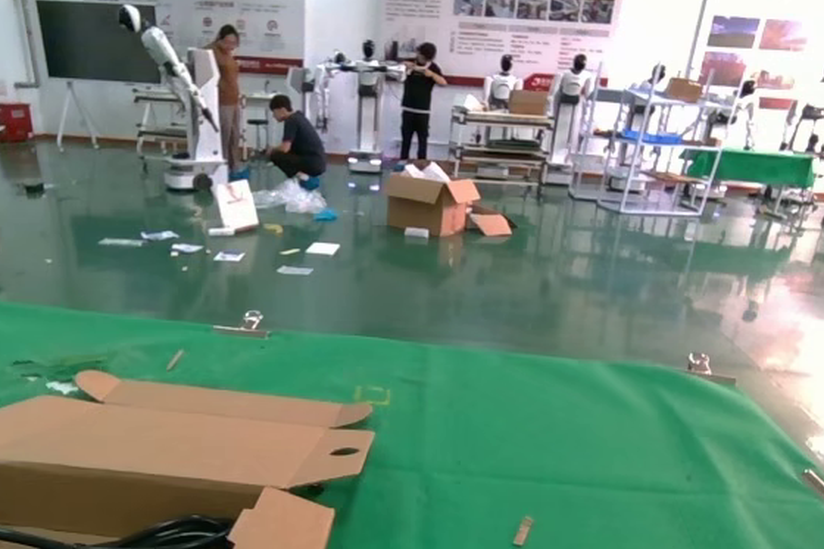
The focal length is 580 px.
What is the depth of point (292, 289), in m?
3.114
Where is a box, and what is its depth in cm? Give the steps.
Position in the image: (427, 203)
Opposite edges: (389, 202), (465, 209)
Size in the image = sqrt((465 - 389)**2 + (209 - 202)**2) = 76 px
Physical size ~ 56.0 cm
Depth = focal length * physical size / size in the image = 580 * 56.0 / 76 = 427.4 cm
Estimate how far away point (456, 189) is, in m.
4.137
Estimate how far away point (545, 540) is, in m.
0.440
